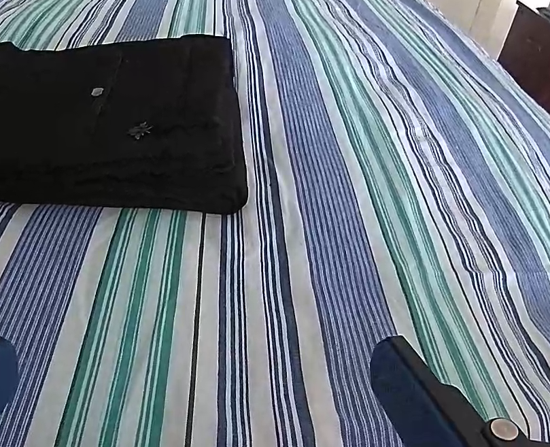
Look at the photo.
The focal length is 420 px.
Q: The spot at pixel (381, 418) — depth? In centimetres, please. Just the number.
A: 21.4
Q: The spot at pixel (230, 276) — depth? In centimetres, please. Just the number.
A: 26.5
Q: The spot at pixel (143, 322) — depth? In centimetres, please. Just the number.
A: 22.4
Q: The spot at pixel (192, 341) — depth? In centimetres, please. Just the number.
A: 22.4
